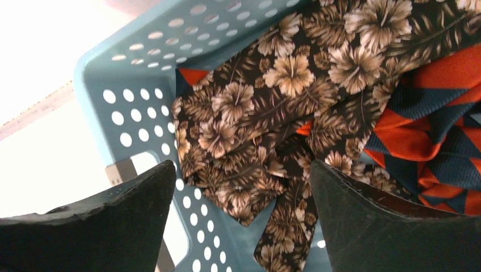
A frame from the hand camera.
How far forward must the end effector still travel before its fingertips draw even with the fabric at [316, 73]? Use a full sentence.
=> Only counting the approach direction, the fabric at [316, 73] is forward of the fingertip plane by 4.5 centimeters.
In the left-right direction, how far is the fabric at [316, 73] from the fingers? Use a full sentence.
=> The left-right offset of the fabric at [316, 73] with respect to the end effector is 4.6 centimeters right.
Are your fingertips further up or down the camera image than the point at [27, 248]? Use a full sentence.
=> The fingertips are further up in the camera image.
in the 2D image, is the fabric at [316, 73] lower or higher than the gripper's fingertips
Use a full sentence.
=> In the 2D image, the fabric at [316, 73] appears higher than the gripper's fingertips.
